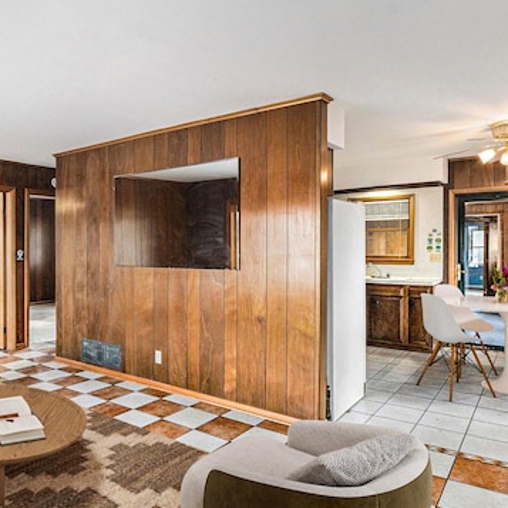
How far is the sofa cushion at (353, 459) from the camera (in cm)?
145.2
